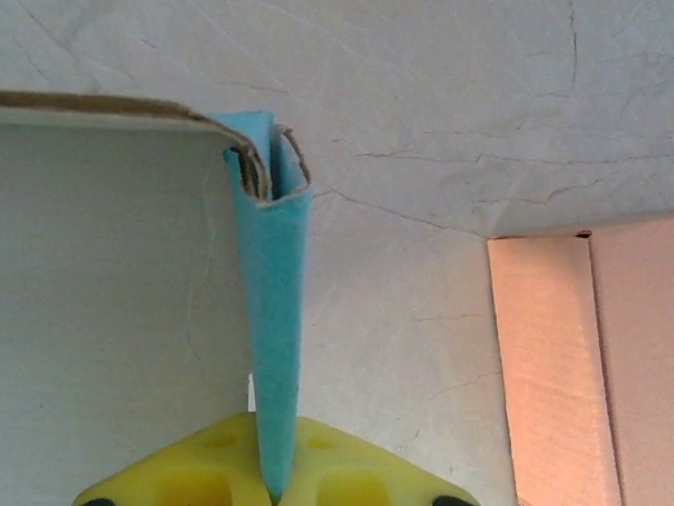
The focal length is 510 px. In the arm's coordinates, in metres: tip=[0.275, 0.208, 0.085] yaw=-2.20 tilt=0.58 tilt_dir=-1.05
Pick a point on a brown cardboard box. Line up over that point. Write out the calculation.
Brown cardboard box: at (594, 381)
Where the gripper would land: (213, 377)
Error right in the picture ≈ 0.107 m
Error up in the picture ≈ 0.000 m
Picture right, in the arm's axes = (cos(yaw), sin(yaw)) = (cos(-2.20), sin(-2.20)) = (-0.589, -0.808)
Picture up, in the arm's axes = (-sin(yaw), cos(yaw)) = (0.808, -0.589)
Move = error right × picture right + error up × picture up = 0.107 × (-0.589, -0.808) + 0.000 × (0.808, -0.589) = (-0.063, -0.086) m
Goal = tip + move = (0.275, 0.208) + (-0.063, -0.086) = (0.212, 0.122) m
Distance to move = √((-0.063)² + (-0.086)²) = 0.107 m
Lined up to begin with (within 0.02 m)? 0.107 ≥ 0.02, so no
